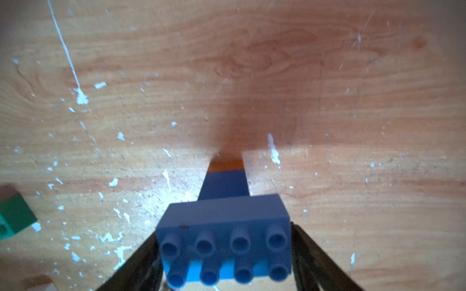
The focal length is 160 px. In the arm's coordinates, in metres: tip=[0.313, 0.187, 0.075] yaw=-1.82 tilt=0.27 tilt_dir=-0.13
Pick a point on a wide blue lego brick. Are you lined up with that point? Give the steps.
Wide blue lego brick: at (224, 238)
Spot straight below the gripper: (229, 234)
Gap right in the image ≈ -0.001 m
Gap up in the image ≈ 0.012 m, ignoring height (the point only appears below the landing spot because of the viewpoint)
Image right, in the arm's axes = (cos(yaw), sin(yaw)) = (cos(-1.82), sin(-1.82)) = (-0.247, -0.969)
Image up, in the arm's axes = (-sin(yaw), cos(yaw)) = (0.969, -0.247)
Move = gap right * image right + gap up * image up = -0.001 * (-0.247, -0.969) + 0.012 * (0.969, -0.247) = (0.012, -0.002) m
Goal = tip + move = (0.313, 0.187) + (0.012, -0.002) = (0.325, 0.185) m
Distance to move = sqrt(0.012^2 + (-0.002)^2) = 0.012 m
Lined up (within 0.02 m)? 0.012 < 0.02, so yes
